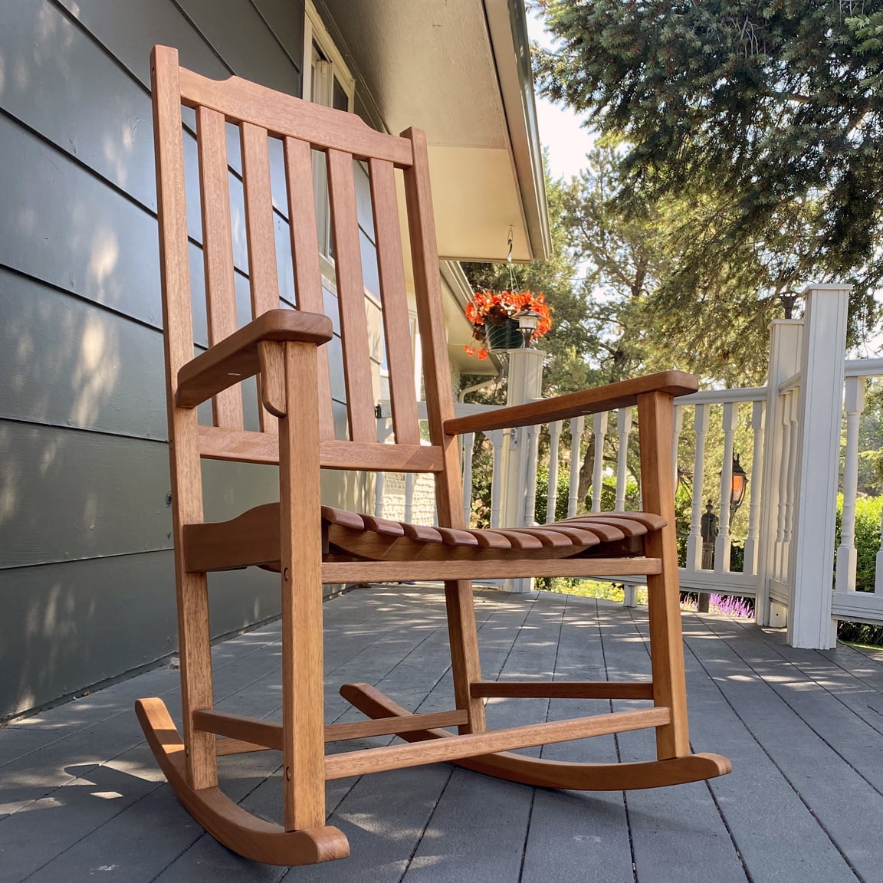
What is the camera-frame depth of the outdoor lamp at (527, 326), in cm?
565.6
